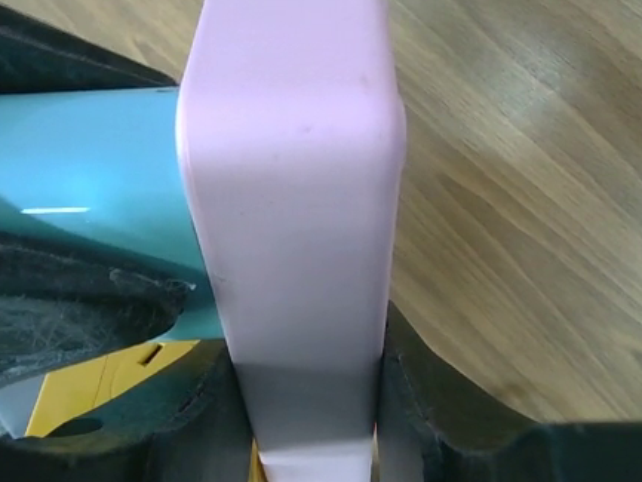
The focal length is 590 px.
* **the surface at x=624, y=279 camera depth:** 20.5 cm
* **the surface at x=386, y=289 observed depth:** 9.4 cm
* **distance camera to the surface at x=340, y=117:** 7.1 cm
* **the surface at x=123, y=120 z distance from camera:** 8.0 cm
